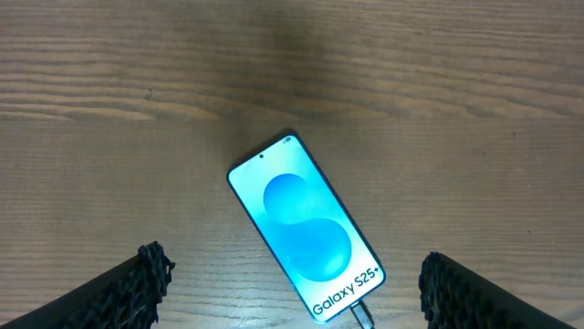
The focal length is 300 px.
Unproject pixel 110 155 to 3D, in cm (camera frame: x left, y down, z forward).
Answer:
(16.6, -0.8, 26.6)

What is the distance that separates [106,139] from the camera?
268 millimetres

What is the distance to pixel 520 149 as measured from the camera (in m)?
0.29

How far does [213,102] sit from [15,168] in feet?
0.60

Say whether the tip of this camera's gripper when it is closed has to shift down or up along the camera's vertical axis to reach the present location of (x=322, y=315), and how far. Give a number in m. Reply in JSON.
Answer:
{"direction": "down", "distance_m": 0.095}

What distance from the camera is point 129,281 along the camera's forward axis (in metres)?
0.08

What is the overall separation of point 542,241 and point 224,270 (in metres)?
0.30

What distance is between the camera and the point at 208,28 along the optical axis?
28.6 centimetres

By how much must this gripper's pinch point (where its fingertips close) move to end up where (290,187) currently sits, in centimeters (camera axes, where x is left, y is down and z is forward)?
(0.3, -1.3, 16.8)

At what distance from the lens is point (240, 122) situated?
277 mm

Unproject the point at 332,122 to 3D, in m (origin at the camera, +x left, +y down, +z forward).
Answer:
(-0.036, -0.040, 0.282)

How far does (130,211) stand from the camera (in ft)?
0.86

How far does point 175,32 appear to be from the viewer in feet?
0.93

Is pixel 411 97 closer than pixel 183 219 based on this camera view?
No

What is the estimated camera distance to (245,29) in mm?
288

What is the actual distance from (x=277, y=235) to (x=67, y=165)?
0.20 meters

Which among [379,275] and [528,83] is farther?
[528,83]

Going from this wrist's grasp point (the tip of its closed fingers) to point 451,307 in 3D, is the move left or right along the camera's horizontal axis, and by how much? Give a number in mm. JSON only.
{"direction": "right", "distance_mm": 44}

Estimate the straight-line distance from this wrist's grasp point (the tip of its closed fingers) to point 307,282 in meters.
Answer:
0.17

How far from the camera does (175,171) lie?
0.880 feet

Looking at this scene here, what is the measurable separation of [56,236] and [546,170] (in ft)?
1.51

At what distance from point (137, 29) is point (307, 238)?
25.3 cm

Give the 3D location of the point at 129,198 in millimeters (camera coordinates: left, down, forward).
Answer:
(148, 30, 263)

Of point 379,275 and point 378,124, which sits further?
point 378,124

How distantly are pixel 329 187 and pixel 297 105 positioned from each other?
0.08m
